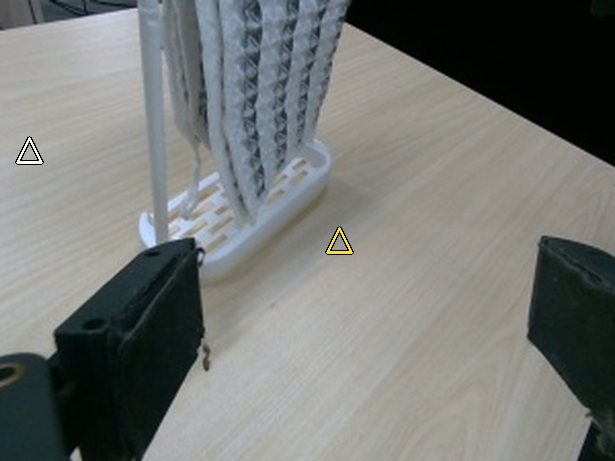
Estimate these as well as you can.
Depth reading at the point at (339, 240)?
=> Close to 33.0 cm.
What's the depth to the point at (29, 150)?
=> I'd say 34.1 cm.
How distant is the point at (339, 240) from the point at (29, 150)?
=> The distance is about 24.0 cm.
